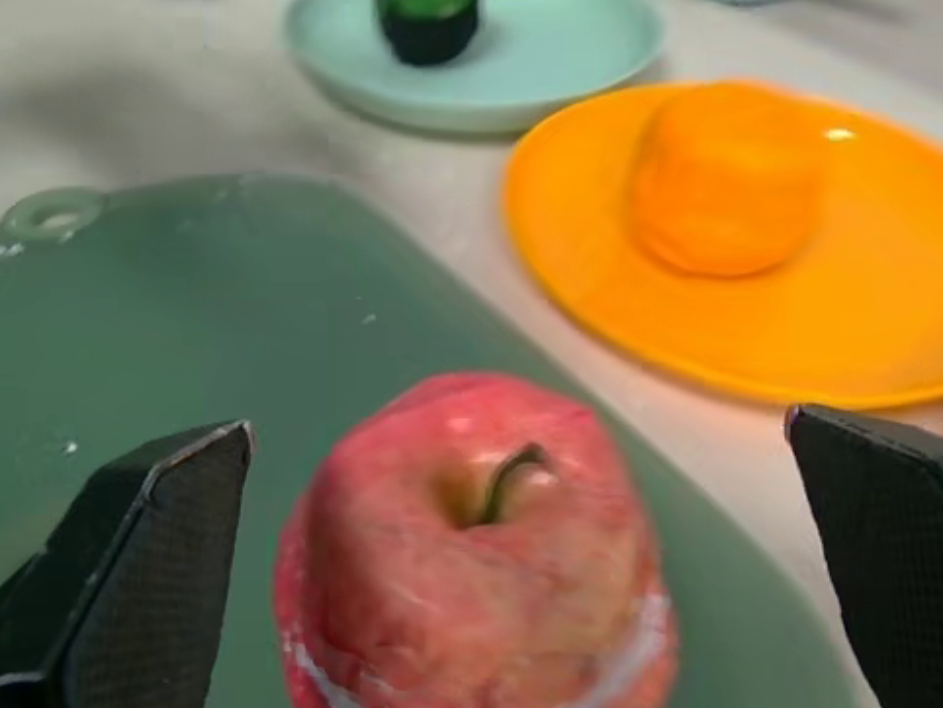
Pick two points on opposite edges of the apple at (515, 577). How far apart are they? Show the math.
Actual size ~ 6.9 cm
Edges: (285, 678), (649, 519)
Apparent size = sqrt((649 - 285)**2 + (678 - 519)**2) = 397 px
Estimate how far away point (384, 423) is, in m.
0.139
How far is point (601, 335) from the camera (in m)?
0.255
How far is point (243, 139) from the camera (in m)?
0.349
